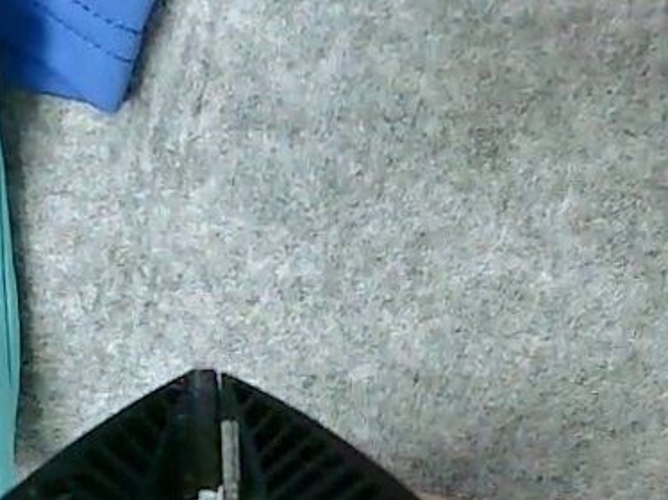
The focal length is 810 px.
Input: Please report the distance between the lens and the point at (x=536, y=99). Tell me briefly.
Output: 19.5 centimeters from the camera.
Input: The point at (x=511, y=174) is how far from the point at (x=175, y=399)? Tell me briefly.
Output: I'd say 11.1 centimeters.
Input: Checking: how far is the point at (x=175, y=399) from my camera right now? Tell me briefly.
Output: Roughly 12.2 centimeters from the viewpoint.
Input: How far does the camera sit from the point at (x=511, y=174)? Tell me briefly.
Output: I'd say 20.1 centimeters.
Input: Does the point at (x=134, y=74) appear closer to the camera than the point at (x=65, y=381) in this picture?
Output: Yes.
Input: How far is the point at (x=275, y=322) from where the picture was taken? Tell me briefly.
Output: Looks like 20.9 centimeters.
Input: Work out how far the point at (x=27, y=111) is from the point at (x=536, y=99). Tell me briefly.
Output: 11.8 centimeters or so.
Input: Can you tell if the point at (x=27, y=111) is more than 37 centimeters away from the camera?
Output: No.
